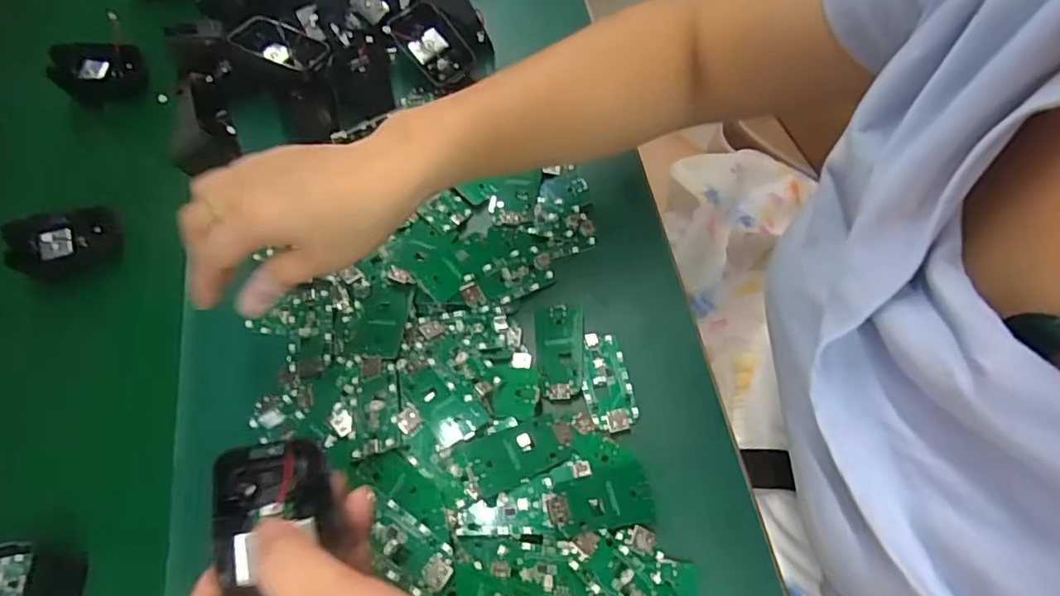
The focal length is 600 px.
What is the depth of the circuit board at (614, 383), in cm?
38.1
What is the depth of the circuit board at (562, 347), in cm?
39.0
